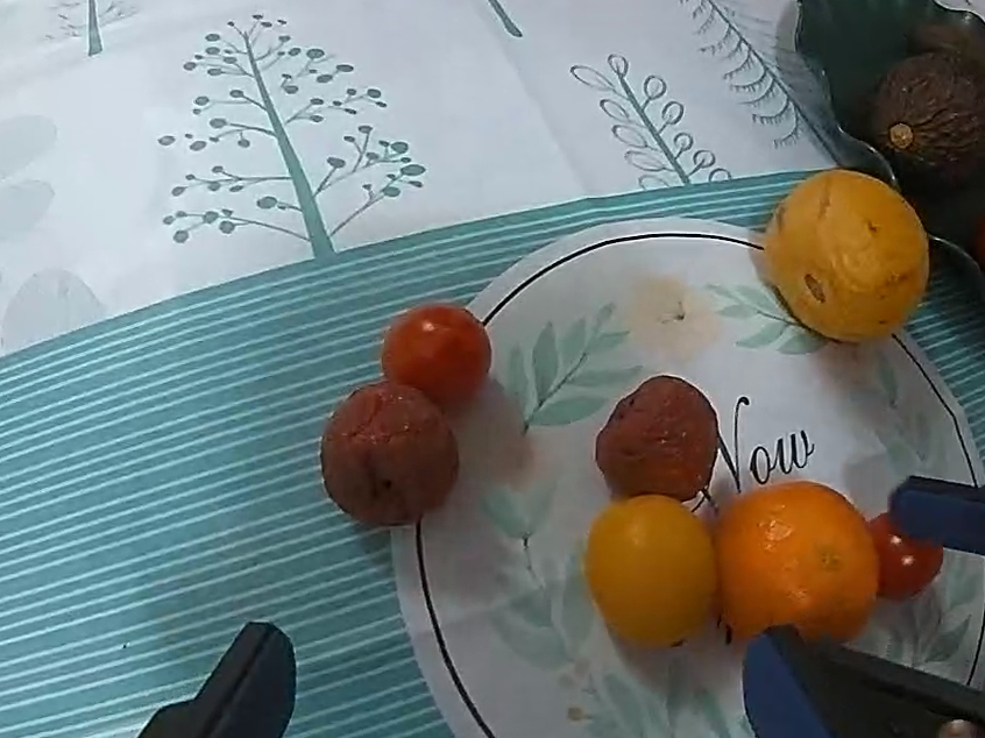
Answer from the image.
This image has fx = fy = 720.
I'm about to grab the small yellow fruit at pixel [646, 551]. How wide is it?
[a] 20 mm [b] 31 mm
b
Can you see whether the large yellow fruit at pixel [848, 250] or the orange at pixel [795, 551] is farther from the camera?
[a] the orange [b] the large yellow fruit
b
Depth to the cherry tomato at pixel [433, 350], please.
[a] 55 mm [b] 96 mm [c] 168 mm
c
